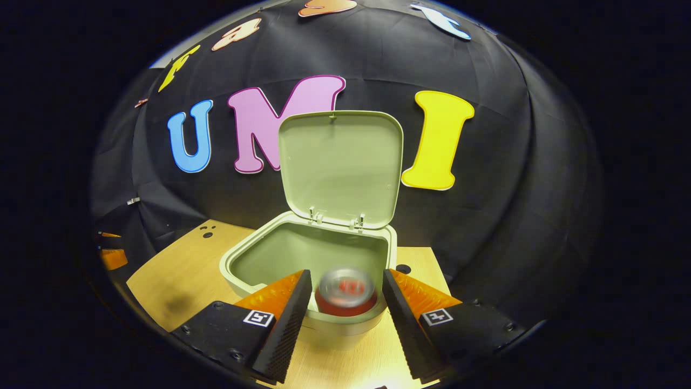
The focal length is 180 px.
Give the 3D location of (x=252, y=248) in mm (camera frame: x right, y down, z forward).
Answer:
(-138, 82, 221)

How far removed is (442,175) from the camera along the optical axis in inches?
15.99

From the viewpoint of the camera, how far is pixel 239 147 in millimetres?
428

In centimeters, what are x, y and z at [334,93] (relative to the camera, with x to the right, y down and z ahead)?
(-2.5, -28.1, 33.1)

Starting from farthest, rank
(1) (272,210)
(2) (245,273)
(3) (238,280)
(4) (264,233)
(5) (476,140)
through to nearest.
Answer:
(1) (272,210), (5) (476,140), (4) (264,233), (2) (245,273), (3) (238,280)

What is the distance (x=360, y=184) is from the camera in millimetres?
250

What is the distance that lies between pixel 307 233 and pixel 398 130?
26.3 cm

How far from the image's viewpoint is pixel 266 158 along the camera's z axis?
0.44 meters

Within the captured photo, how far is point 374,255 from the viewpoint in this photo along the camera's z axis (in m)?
0.30

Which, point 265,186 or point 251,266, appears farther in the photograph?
point 265,186

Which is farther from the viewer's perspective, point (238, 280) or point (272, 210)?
point (272, 210)

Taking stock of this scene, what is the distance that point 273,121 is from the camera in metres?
0.38

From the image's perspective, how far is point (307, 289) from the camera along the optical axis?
0.12 metres

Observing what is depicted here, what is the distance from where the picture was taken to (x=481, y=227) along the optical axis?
47.9 cm

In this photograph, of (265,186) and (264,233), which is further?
(265,186)

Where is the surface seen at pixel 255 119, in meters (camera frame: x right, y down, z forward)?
(-0.246, -0.250, 0.378)

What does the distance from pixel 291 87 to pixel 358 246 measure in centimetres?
44.5

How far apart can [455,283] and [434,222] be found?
0.44m

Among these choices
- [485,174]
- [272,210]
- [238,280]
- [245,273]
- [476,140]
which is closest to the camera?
[238,280]

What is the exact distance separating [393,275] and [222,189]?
0.66 m

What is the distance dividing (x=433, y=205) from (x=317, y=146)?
390mm

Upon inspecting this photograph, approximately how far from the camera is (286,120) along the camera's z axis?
0.23 meters

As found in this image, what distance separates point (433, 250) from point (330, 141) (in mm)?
586
